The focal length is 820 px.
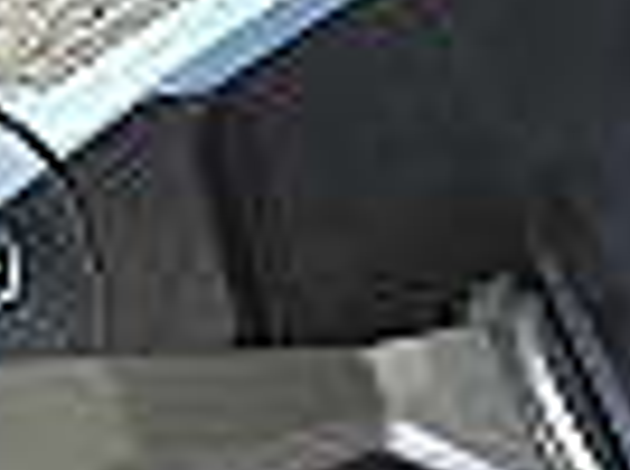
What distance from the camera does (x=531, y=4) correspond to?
0.45 m

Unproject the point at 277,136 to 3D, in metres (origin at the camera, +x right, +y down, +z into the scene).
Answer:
(-0.023, -0.067, 0.576)

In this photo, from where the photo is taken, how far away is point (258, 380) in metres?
0.21

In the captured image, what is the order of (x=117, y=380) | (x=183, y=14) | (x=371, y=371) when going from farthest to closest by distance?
(x=183, y=14), (x=371, y=371), (x=117, y=380)

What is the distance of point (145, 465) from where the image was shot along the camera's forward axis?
0.17 metres

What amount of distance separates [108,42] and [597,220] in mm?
573

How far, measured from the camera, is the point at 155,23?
82.9 cm

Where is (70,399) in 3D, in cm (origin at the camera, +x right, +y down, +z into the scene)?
(-4.4, 3.0, 16.0)

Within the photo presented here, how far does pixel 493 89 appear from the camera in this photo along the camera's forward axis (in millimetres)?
449

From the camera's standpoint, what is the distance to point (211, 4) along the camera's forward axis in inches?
31.67

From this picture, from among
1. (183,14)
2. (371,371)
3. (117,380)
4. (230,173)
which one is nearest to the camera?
(117,380)

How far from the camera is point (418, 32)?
1.746ft

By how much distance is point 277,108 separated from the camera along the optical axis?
584mm

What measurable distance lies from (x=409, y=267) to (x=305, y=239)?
0.265 ft

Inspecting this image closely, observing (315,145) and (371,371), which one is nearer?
(371,371)

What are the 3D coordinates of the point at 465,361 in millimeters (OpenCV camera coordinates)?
(54, 46, 291)

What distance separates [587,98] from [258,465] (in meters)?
0.30

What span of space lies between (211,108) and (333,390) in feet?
1.29

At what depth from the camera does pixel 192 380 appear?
189mm

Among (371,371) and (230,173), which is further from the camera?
(230,173)

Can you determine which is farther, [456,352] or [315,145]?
[315,145]

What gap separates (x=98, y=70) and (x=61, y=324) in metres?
0.35

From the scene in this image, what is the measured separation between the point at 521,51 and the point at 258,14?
0.40 meters
